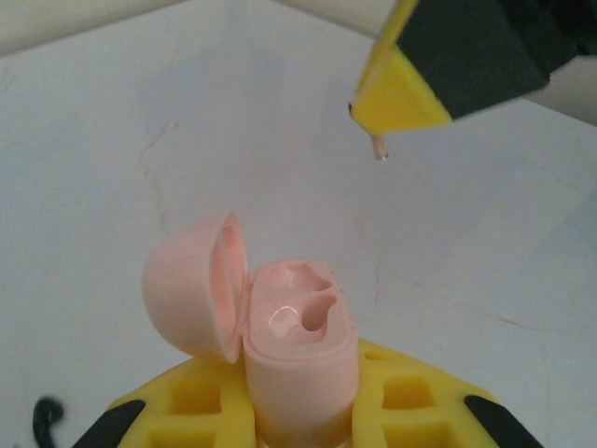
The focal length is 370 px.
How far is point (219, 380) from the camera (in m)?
0.067
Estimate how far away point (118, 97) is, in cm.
39.9
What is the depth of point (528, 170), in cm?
43.6
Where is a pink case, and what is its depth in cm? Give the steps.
Pixel: (289, 315)
Edge pixels: (179, 232), (350, 409)
Size in the image = √((350 − 179)² + (409 − 232)²) = 246 px
True size ≈ 4.4 cm
Distance = focal length × true size ÷ size in the image = 370 × 4.4 ÷ 246 = 6.6 cm
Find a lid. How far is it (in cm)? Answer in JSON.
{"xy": [196, 274], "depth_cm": 5.7}
